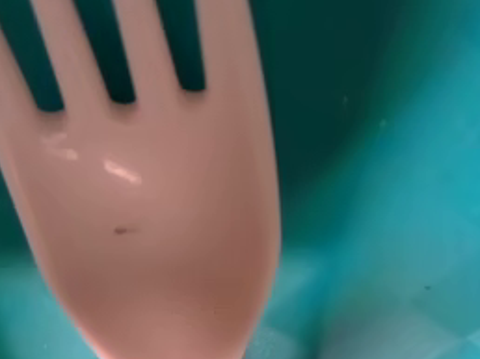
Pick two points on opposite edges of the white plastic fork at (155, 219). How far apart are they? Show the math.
True span ≈ 2.7 cm
Edge pixels: (38, 264), (274, 174)
Apparent span = √((274 - 38)² + (264 - 174)²) = 253 px
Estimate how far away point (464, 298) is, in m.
0.075
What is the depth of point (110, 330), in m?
0.070
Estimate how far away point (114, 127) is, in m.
0.056
